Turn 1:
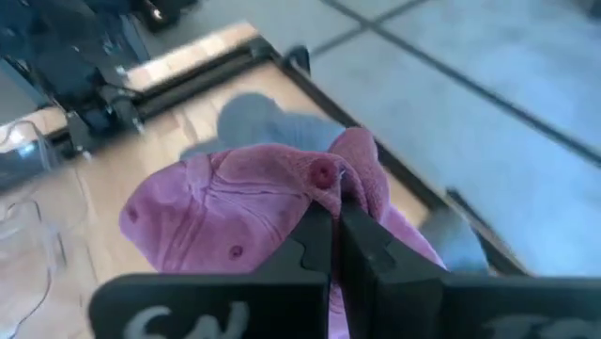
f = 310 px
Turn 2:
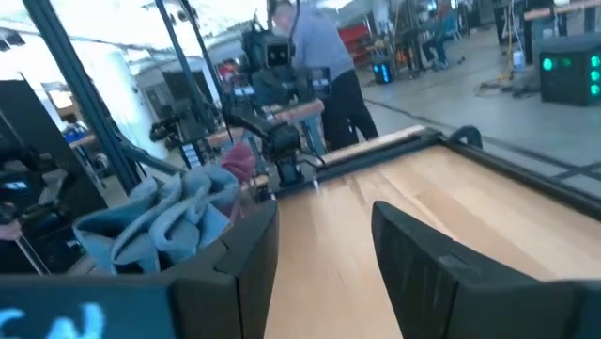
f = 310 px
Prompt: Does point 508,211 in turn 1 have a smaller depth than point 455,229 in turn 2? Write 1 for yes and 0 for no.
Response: 0

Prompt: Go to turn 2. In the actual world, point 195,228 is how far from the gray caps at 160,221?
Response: About 4.1 centimetres.

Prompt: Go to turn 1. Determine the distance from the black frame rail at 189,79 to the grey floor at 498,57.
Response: About 207.2 centimetres.

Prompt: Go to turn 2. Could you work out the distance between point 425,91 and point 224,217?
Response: About 517.7 centimetres.

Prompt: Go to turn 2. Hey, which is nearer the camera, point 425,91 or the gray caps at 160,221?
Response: The gray caps at 160,221.

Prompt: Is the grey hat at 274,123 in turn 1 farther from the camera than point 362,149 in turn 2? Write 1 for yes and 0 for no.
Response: 0

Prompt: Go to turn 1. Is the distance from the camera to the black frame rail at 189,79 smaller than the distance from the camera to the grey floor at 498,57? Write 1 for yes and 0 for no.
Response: 1

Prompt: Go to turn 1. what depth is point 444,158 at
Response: About 154.4 centimetres.

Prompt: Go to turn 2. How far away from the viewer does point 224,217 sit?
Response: About 40.1 centimetres.

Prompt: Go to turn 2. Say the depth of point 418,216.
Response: About 48.6 centimetres.

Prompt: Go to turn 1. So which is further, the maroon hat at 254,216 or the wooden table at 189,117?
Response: The wooden table.

